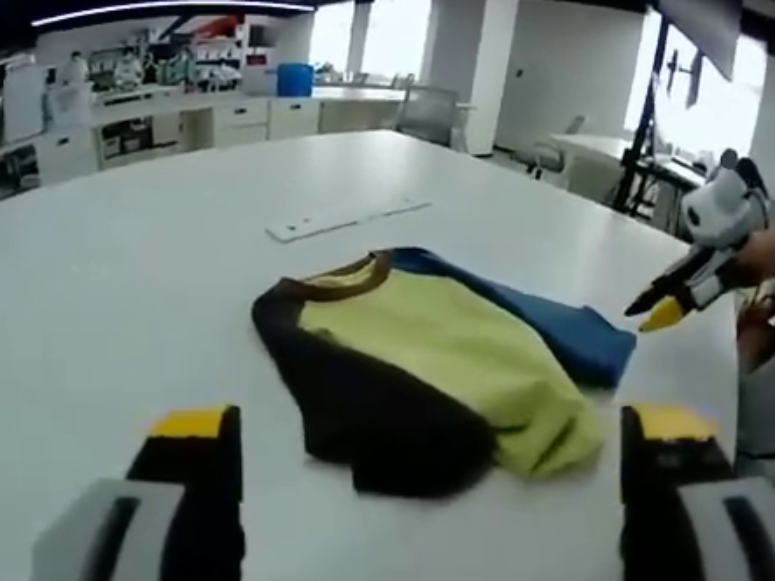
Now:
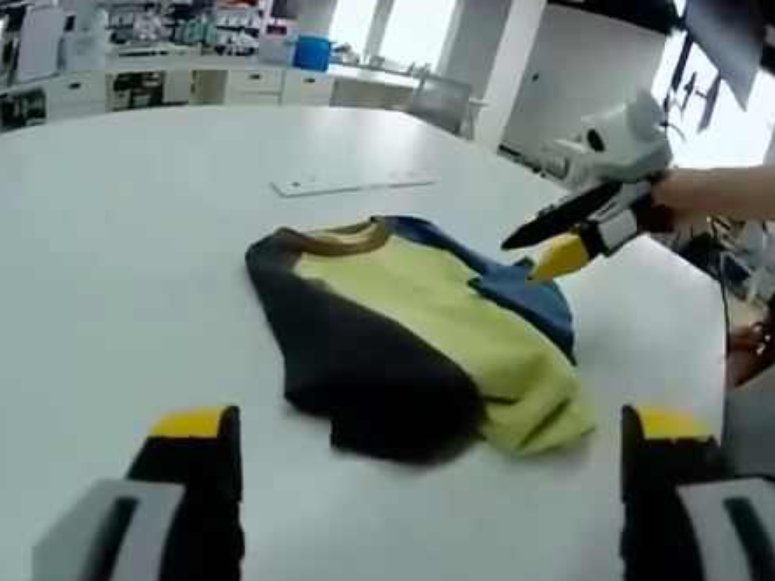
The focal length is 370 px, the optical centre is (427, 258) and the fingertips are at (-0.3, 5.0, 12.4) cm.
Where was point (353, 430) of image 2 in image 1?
[373, 473]
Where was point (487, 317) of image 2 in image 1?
[490, 346]
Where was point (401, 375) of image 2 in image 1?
[411, 421]
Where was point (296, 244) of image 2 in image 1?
[298, 293]
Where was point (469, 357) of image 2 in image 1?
[474, 392]
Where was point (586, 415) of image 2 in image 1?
[594, 433]
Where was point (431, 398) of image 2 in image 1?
[440, 438]
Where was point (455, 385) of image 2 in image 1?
[463, 422]
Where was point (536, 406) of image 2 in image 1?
[543, 431]
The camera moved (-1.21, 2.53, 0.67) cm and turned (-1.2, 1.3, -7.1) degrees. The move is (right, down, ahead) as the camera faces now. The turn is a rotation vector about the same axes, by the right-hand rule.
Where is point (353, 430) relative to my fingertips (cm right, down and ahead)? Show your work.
In image 1: (373, 473)
Lens distortion: too large to triangulate
Estimated depth ≈ 19.9 cm
Right of the camera ≈ -4.4 cm
Down from the camera ≈ 10.1 cm
Offset = (right, down, depth) − fingertips = (-4.4, 10.1, 19.9) − (-0.3, 5.0, 12.4) = (-4.1, 5.1, 7.5) cm
Would closing now pinch that exact spot? no
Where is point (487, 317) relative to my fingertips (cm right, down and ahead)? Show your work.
In image 1: (490, 346)
Lens distortion: too large to triangulate
Estimated depth ≈ 28.9 cm
Right of the camera = (x − centre x) × depth / focal length = (487 − 427) × 28.9 / 370 = 4.7 cm
Down from the camera = (y − centre y) × depth / focal length = (317 − 258) × 28.9 / 370 = 4.6 cm
Offset = (right, down, depth) − fingertips = (4.7, 4.6, 28.9) − (-0.3, 5.0, 12.4) = (5.0, -0.4, 16.5) cm
Would closing now pinch that exact spot? no
